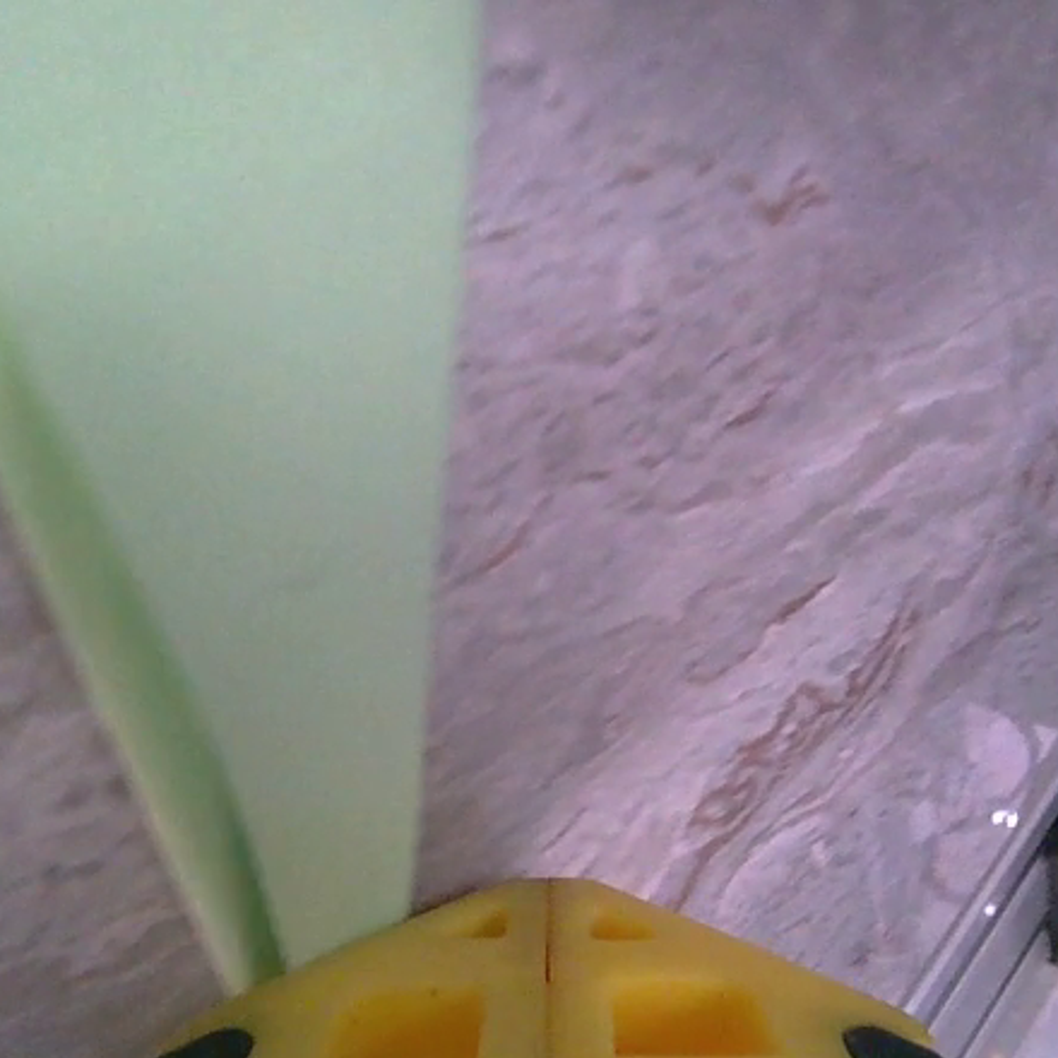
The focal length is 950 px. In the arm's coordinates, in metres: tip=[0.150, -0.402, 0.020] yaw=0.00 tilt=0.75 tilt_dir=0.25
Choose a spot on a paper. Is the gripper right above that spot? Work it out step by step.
Paper: pixel (229, 361)
Spot straight below the gripper: (513, 913)
Offset right in the image ≈ -0.026 m
Offset up in the image ≈ 0.056 m
Image right, in the arm's axes = (cos(yaw), sin(yaw)) = (cos(0.00), sin(0.00)) = (1.000, 0.000)
Image up, in the arm's axes = (-sin(yaw), cos(yaw)) = (0.000, 1.000)
Move = offset right · image right + offset up · image up = -0.026 · (1.000, 0.000) + 0.056 · (0.000, 1.000) = (-0.026, 0.056) m
Target = tip + move = (0.150, -0.402) + (-0.026, 0.056) = (0.124, -0.346) m
Length of the move = √((-0.026)² + 0.056²) = 0.062 m
Lined up (within 0.02 m)? 0.062 ≥ 0.02, so no
